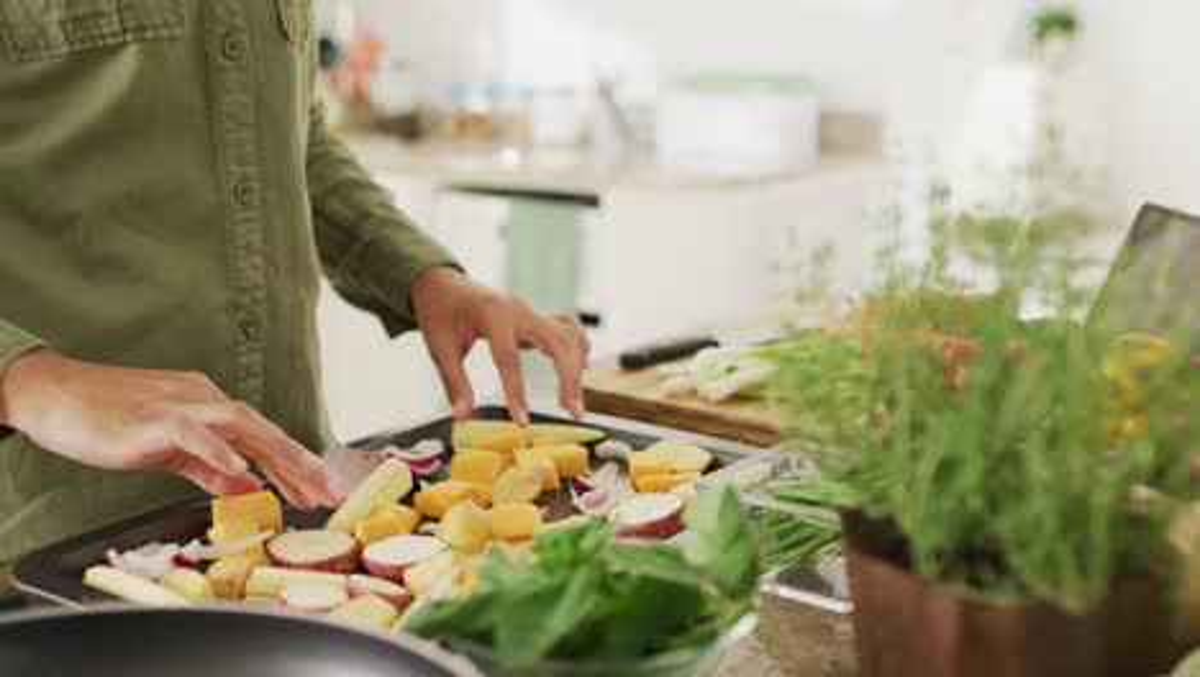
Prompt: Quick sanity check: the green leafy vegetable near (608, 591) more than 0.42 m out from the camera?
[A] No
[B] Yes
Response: [B] Yes

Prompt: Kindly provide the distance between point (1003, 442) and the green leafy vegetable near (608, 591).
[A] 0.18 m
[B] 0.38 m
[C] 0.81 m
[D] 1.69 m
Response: [A] 0.18 m

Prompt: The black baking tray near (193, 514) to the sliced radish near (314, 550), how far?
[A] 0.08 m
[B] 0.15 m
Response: [A] 0.08 m

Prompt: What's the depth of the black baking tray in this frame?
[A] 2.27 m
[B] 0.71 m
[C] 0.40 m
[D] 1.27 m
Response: [D] 1.27 m

